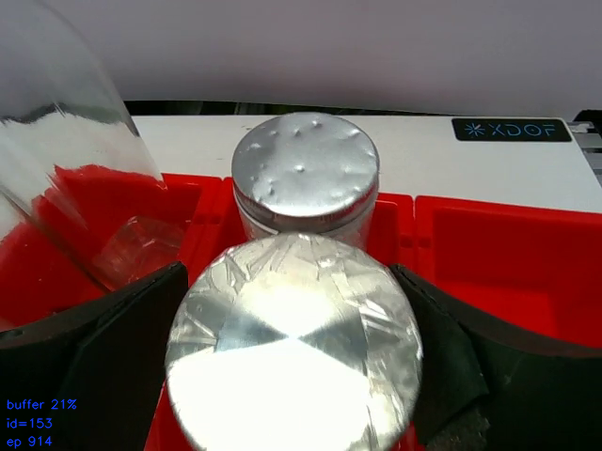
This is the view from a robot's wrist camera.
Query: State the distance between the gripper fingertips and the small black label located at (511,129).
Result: The gap is 327 mm.
